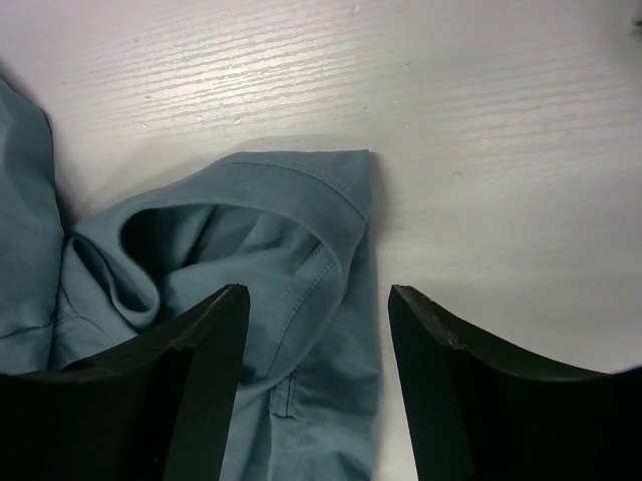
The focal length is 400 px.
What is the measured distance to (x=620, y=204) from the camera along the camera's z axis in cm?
15.3

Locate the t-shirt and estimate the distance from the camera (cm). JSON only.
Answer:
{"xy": [261, 251], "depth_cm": 17.1}

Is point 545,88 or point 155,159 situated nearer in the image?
point 545,88

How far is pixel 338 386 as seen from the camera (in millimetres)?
185

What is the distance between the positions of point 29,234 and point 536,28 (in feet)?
0.791

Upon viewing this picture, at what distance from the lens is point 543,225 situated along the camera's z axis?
0.161m

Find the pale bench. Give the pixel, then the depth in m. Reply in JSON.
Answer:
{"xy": [502, 120], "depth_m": 0.156}

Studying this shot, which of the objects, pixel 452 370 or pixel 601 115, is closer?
pixel 452 370

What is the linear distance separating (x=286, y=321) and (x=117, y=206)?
3.64 inches

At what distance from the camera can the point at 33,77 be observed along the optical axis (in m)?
0.203

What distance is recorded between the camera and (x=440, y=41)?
155 millimetres

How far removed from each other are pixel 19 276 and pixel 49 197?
1.69 inches

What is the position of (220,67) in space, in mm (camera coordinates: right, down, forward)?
(-44, -78, 179)

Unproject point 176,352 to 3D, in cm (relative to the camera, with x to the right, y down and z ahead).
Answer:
(-3.0, 2.4, 8.3)

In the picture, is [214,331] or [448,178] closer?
[214,331]

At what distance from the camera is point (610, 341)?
0.542ft

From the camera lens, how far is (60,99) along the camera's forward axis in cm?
20.2

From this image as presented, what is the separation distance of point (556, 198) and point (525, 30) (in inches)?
2.60

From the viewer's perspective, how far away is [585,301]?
6.45 inches
